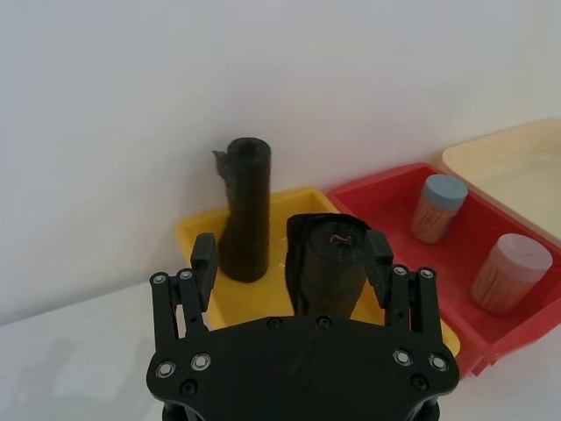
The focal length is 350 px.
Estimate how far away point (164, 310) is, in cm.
14.7
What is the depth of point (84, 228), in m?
0.343
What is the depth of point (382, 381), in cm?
10.8
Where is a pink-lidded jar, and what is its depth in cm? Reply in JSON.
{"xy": [519, 260], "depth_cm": 33.8}
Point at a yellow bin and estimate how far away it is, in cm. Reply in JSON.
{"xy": [237, 303], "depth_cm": 38.3}
